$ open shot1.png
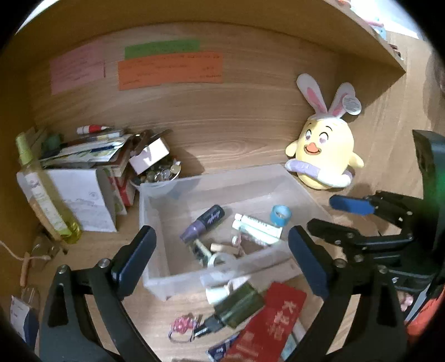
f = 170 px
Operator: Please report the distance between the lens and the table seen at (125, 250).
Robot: approximately 7.6 centimeters
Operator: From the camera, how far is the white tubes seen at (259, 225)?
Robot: approximately 27.4 centimeters
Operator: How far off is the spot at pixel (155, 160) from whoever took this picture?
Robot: approximately 28.9 centimeters
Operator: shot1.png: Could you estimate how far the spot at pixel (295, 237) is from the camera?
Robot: approximately 9.8 centimeters
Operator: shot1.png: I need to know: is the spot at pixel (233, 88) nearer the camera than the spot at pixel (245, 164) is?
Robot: yes
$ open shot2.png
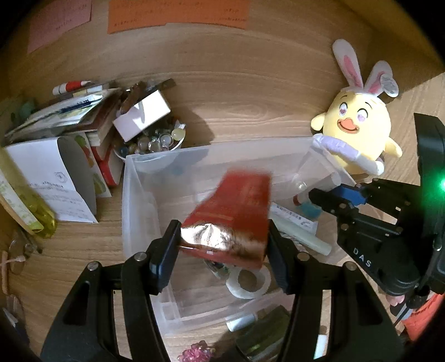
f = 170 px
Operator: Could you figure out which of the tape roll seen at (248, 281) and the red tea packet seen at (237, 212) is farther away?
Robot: the tape roll
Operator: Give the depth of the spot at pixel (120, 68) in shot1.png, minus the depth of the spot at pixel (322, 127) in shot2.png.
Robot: -9.0 centimeters
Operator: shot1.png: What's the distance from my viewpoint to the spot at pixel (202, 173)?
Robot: approximately 41.8 centimeters
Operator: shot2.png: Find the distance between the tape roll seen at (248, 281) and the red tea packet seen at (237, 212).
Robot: approximately 7.7 centimeters
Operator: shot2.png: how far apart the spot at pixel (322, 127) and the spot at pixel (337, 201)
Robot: approximately 25.6 centimeters
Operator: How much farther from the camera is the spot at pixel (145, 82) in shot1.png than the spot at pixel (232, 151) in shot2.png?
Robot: 6.9 centimeters
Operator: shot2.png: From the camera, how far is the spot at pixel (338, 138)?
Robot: approximately 25.5 centimeters
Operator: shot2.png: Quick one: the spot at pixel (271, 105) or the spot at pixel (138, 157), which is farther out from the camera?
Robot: the spot at pixel (271, 105)
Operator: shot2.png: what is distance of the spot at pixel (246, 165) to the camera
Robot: approximately 22.2 centimeters
